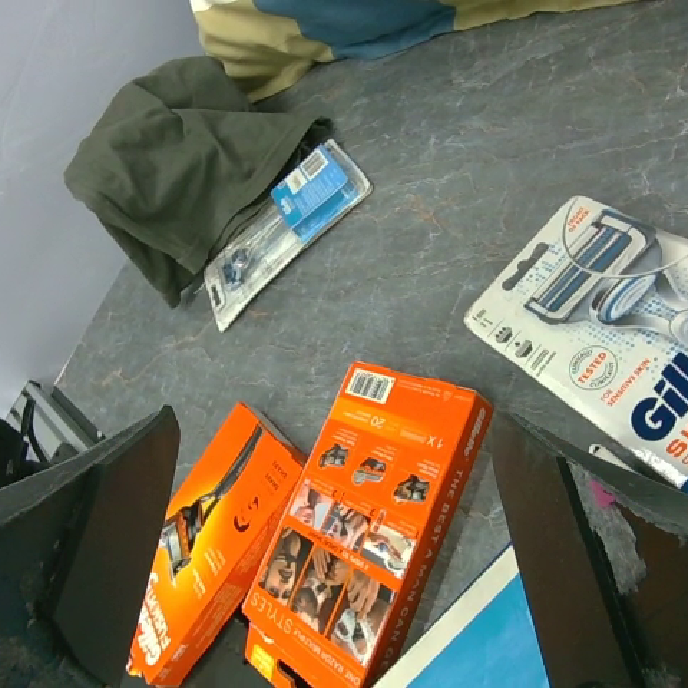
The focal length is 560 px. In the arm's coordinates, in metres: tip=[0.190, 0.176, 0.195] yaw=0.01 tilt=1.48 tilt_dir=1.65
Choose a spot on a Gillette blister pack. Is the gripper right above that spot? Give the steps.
Gillette blister pack: at (660, 333)
Going straight down, the gripper lands at: (563, 554)
Offset right in the picture ≈ 0.074 m
Offset up in the picture ≈ 0.086 m
Picture right, in the arm's axes = (cos(yaw), sin(yaw)) = (cos(0.01), sin(0.01)) = (1.000, 0.010)
Picture up, in the arm's axes = (-sin(yaw), cos(yaw)) = (-0.010, 1.000)
Move = offset right × picture right + offset up × picture up = 0.074 × (1.000, 0.010) + 0.086 × (-0.010, 1.000) = (0.073, 0.087) m
Target = tip + move = (0.190, 0.176) + (0.073, 0.087) = (0.263, 0.263) m
Distance to move = √(0.073² + 0.087²) = 0.114 m
Lined up (within 0.02 m)? 0.114 ≥ 0.02, so no
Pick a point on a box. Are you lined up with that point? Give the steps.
Box: at (331, 602)
Going straight down, the gripper lands at: (563, 554)
Offset right in the picture ≈ -0.124 m
Offset up in the picture ≈ -0.012 m
Picture right, in the arm's axes = (cos(yaw), sin(yaw)) = (cos(0.01), sin(0.01)) = (1.000, 0.010)
Picture up, in the arm's axes = (-sin(yaw), cos(yaw)) = (-0.010, 1.000)
Move = offset right × picture right + offset up × picture up = -0.124 × (1.000, 0.010) + (-0.012) × (-0.010, 1.000) = (-0.124, -0.013) m
Target = tip + move = (0.190, 0.176) + (-0.124, -0.013) = (0.066, 0.163) m
Distance to move = √((-0.124)² + (-0.013)²) = 0.125 m
Lined up (within 0.02 m)? 0.125 ≥ 0.02, so no
